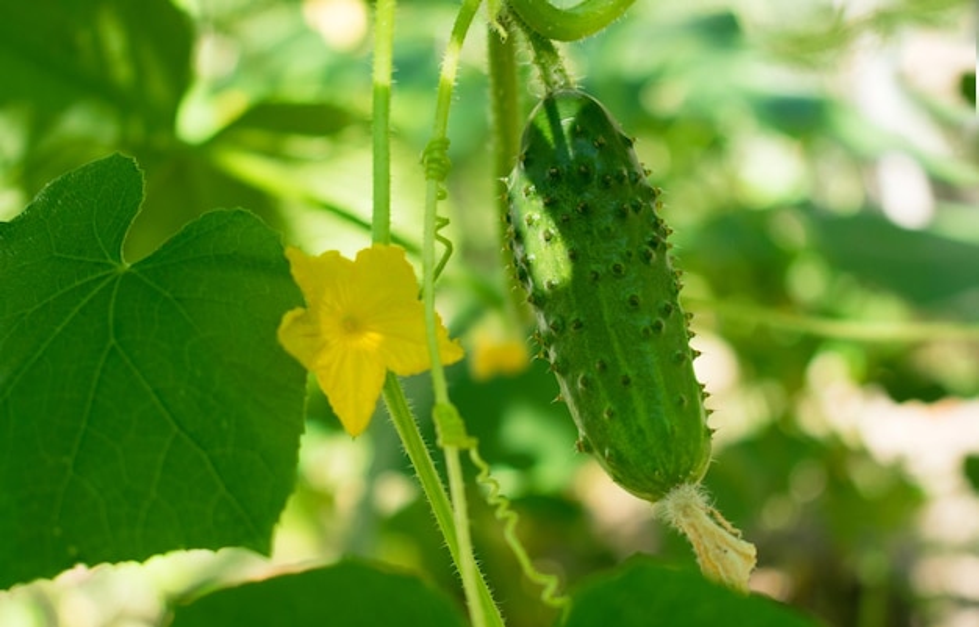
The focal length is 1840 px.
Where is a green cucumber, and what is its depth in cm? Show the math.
Location: (607, 294)
Edge pixels: (551, 94), (663, 494)
Apparent size = √((663 − 551)² + (494 − 94)²) = 415 px
Real size ≈ 9.5 cm
Depth = focal length × real size / apparent size = 1840 × 9.5 / 415 = 42.1 cm
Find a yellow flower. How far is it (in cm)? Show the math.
Location: (358, 327)
Edge pixels: (338, 252), (366, 427)
Apparent size = √((366 − 338)² + (427 − 252)²) = 177 px
Real size ≈ 3.7 cm
Depth = focal length × real size / apparent size = 1840 × 3.7 / 177 = 38.5 cm
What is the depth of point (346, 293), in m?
0.387
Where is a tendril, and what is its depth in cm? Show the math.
Location: (512, 535)
Edge pixels: (469, 447), (557, 607)
Apparent size = √((557 − 469)² + (607 − 447)²) = 183 px
Real size ≈ 3.8 cm
Depth = focal length × real size / apparent size = 1840 × 3.8 / 183 = 38.2 cm
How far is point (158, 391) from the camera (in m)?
0.386
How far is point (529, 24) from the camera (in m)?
0.426
